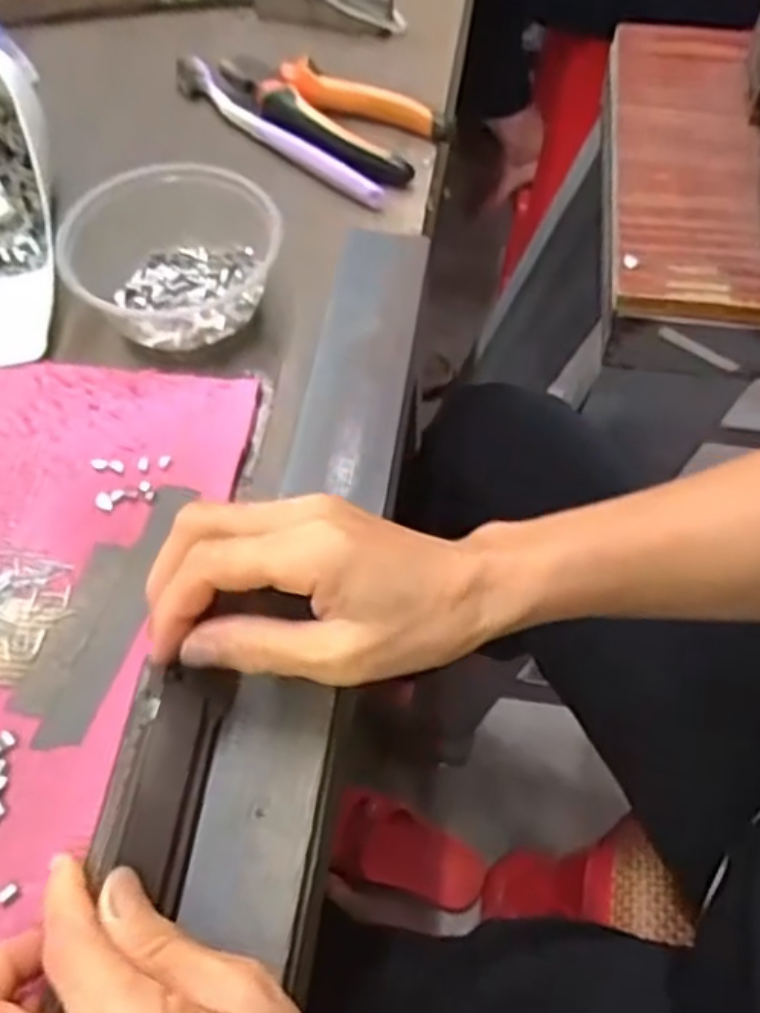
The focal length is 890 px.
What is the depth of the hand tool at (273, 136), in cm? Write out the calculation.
Opposite edges: (176, 65), (378, 210)
Actual size parallel to the image plane ≈ 15.3 cm
Size in the image = sqrt((378 - 176)^2 + (210 - 65)^2) = 249 px
Distance from the camera = focal length * actual size / size in the image = 890 * 15.3 / 249 = 54.7 cm
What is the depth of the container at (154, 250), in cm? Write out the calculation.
Opposite edges: (56, 251), (280, 251)
Actual size parallel to the image plane ≈ 11.5 cm
Size in the image = 280 - 56 = 224 px
Distance from the camera = focal length * actual size / size in the image = 890 * 11.5 / 224 = 45.7 cm
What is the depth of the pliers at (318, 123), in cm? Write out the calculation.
Opposite edges: (219, 60), (414, 173)
Actual size parallel to the image plane ≈ 14.1 cm
Size in the image = sqrt((414 - 219)^2 + (173 - 60)^2) = 225 px
Distance from the camera = focal length * actual size / size in the image = 890 * 14.1 / 225 = 55.8 cm
